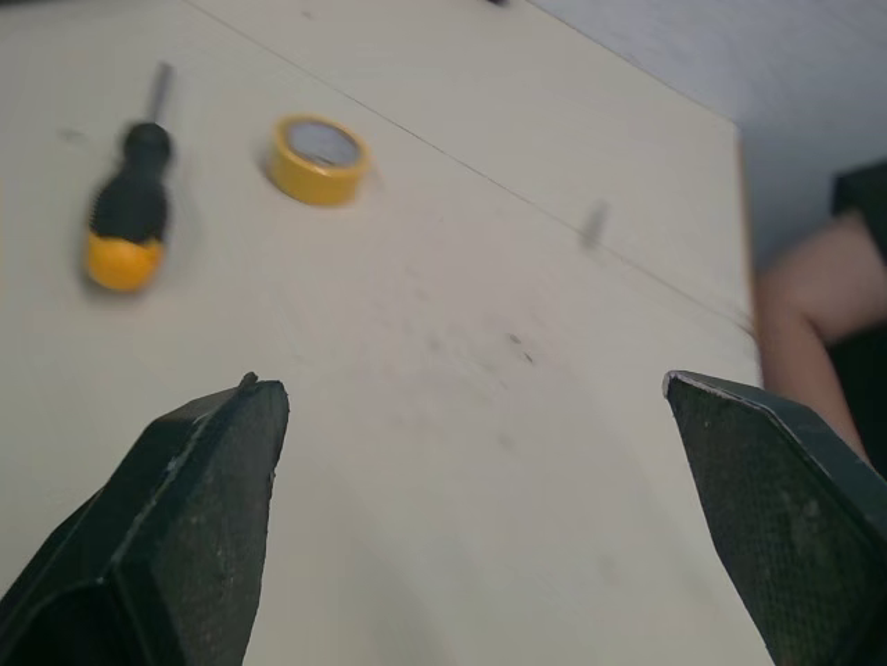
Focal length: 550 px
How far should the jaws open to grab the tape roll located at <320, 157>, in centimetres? 4 centimetres
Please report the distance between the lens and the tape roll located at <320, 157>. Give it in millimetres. 264 millimetres
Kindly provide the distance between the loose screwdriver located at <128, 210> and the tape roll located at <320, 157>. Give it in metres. 0.10 metres
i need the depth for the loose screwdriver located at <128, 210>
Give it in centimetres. 19 centimetres
